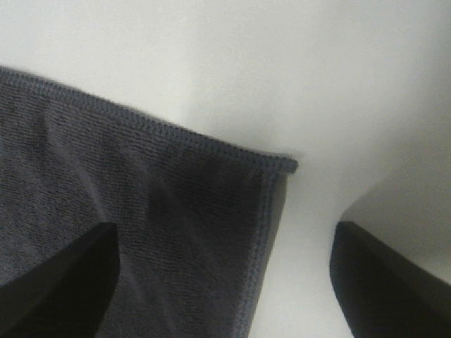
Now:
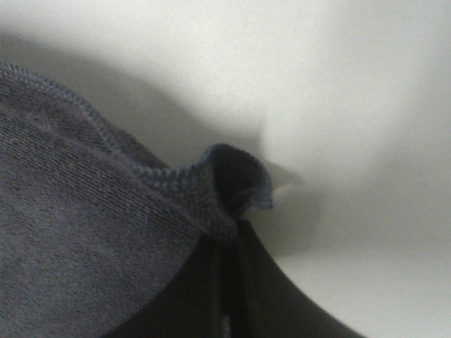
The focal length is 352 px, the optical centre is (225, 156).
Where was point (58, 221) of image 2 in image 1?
out of view
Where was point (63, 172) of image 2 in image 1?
out of view
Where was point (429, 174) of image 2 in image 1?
[254, 142]
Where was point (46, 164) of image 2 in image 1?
out of view
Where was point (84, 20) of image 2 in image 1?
out of view
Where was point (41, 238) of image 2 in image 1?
out of view
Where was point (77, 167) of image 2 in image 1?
out of view
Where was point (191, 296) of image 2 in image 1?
on the gripper
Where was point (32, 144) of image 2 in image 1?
out of view
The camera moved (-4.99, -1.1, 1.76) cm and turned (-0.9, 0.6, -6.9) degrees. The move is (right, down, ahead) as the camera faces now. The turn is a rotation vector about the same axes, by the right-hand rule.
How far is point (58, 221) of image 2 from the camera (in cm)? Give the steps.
In image 1: out of view, so can't triangulate
Estimated depth ~ 13.4 cm
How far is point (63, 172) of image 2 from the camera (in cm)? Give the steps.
In image 1: out of view, so can't triangulate
Estimated depth ~ 13.0 cm
